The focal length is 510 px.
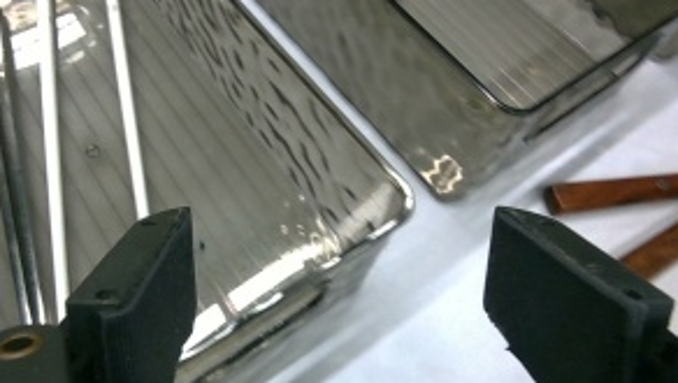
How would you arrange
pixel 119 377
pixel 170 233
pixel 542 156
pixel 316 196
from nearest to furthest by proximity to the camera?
pixel 119 377
pixel 170 233
pixel 316 196
pixel 542 156

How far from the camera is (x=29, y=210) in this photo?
22.4 centimetres

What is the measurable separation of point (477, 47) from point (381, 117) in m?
0.095

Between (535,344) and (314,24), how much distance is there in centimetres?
21.9

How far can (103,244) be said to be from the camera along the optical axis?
221 millimetres

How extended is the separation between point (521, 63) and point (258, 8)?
0.532 ft

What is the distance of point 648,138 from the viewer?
11.78 inches

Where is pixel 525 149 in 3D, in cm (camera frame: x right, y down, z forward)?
(9.4, -2.1, 26.4)

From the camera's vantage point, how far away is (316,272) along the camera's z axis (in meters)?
0.151

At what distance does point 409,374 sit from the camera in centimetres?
21.5

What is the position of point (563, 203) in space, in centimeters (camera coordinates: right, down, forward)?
(11.0, 0.6, 25.8)

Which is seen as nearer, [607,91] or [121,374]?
[121,374]

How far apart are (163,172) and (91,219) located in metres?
0.040

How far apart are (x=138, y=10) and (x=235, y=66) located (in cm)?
10.1

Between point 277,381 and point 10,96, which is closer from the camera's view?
point 277,381

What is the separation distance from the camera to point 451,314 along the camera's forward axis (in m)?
0.231

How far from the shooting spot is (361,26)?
0.779 ft

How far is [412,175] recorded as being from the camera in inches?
10.44

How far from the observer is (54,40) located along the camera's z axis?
0.273 meters

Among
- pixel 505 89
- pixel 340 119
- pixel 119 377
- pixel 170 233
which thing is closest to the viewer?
pixel 119 377

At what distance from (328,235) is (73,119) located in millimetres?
144

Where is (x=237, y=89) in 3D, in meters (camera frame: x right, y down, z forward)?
(-0.051, -0.051, 0.250)

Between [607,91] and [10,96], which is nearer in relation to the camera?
[10,96]
